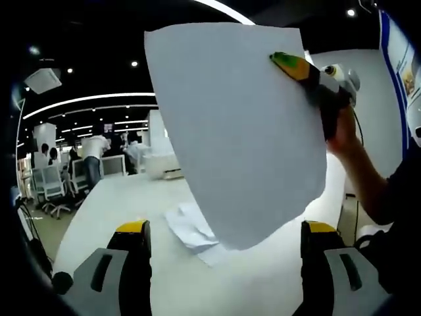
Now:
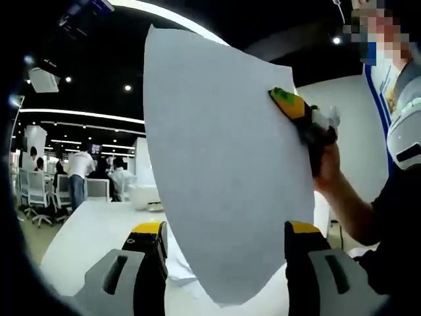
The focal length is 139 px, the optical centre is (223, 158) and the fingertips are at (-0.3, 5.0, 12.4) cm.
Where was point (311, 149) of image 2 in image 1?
[322, 110]
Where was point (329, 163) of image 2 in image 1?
[344, 128]
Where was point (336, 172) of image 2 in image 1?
[351, 138]
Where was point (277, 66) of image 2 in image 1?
[283, 29]
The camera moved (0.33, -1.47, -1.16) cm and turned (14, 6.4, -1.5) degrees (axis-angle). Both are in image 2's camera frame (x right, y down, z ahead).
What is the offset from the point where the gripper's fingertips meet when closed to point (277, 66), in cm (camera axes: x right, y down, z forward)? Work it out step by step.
In image 1: (283, 29)
Lens distortion: too large to triangulate
Estimated depth ≈ 16.0 cm
Right of the camera ≈ 8.0 cm
Down from the camera ≈ -13.4 cm
From the fingertips = (right, down, depth) − fingertips = (8.0, -13.4, 16.0) − (-0.3, 5.0, 12.4) = (8.3, -18.4, 3.6) cm
Between the fingers? no
